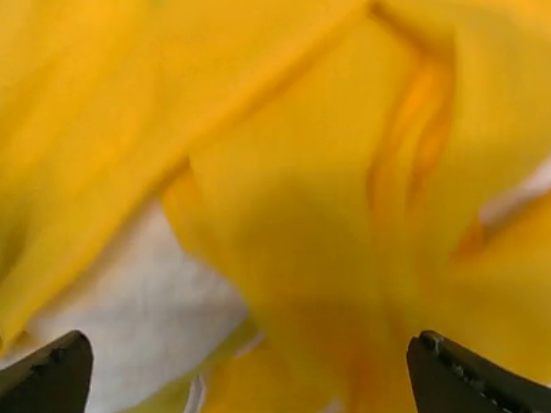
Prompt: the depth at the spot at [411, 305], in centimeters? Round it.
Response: 21 centimeters

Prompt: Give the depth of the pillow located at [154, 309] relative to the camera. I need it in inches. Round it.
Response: 9 inches

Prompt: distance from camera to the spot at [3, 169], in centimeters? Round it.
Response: 24 centimeters

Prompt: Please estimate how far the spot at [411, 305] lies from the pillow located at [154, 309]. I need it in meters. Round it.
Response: 0.10 meters

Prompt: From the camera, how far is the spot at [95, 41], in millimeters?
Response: 240 millimeters

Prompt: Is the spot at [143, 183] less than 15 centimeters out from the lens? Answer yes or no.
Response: No

